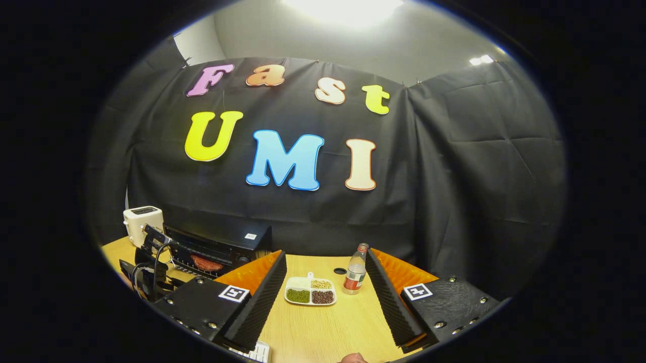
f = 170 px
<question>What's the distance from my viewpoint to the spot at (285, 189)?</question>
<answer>approximately 69.6cm</answer>
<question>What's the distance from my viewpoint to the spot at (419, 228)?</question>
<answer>approximately 71.6cm</answer>
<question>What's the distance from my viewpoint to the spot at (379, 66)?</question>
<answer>approximately 90.1cm</answer>
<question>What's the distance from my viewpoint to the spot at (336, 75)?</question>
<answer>approximately 78.6cm</answer>
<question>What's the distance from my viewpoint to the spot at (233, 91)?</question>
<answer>approximately 64.1cm</answer>
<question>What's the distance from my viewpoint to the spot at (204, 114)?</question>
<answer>approximately 60.6cm</answer>
